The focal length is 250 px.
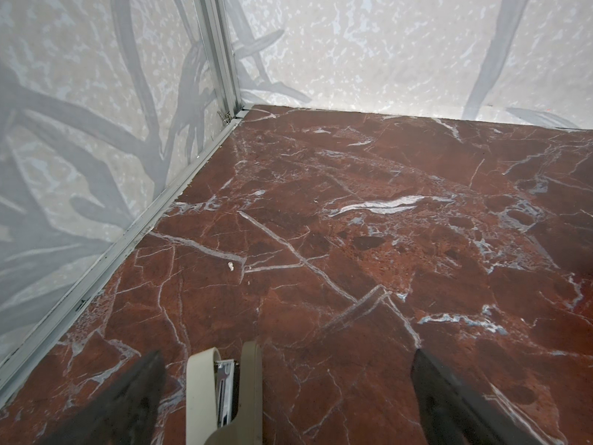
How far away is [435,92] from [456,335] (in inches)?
13.30

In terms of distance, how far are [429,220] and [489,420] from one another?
0.649ft

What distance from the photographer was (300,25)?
0.365 metres

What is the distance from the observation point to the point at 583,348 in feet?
0.542

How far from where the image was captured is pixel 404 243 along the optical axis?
0.731 feet

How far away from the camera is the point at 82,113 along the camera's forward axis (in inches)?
9.65

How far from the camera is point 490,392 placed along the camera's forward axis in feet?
0.495

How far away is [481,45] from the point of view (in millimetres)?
329

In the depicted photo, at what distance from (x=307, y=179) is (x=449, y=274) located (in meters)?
0.161

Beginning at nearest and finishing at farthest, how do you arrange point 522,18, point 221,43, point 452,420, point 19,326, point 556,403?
point 452,420 < point 556,403 < point 19,326 < point 522,18 < point 221,43

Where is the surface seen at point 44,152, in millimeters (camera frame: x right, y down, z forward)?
(-233, -60, 221)

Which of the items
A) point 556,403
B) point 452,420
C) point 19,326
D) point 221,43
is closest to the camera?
point 452,420

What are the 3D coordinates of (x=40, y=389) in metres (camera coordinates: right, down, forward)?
(-0.167, 0.102, 0.157)

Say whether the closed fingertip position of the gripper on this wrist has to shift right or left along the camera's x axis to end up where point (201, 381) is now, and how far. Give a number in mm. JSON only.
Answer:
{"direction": "left", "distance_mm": 49}

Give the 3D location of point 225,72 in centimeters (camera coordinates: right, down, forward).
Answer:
(-12.1, -23.6, 41.6)

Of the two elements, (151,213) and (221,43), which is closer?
(151,213)

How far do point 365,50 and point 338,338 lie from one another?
37.0 centimetres

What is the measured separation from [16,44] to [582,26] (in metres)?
0.565

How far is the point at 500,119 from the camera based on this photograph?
1.229 ft

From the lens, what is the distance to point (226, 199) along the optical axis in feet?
0.885

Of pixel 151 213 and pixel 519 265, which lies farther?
pixel 151 213

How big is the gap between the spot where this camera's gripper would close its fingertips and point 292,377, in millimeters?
76

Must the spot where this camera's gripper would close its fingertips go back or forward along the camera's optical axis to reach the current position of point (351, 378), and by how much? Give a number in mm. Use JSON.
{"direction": "forward", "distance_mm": 63}

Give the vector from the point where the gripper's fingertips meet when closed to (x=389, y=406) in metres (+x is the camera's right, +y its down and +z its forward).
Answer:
(0.058, 0.049, 0.053)

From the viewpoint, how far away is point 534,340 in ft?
0.553

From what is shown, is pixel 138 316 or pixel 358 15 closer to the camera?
pixel 138 316

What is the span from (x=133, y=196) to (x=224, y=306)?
22.0 centimetres
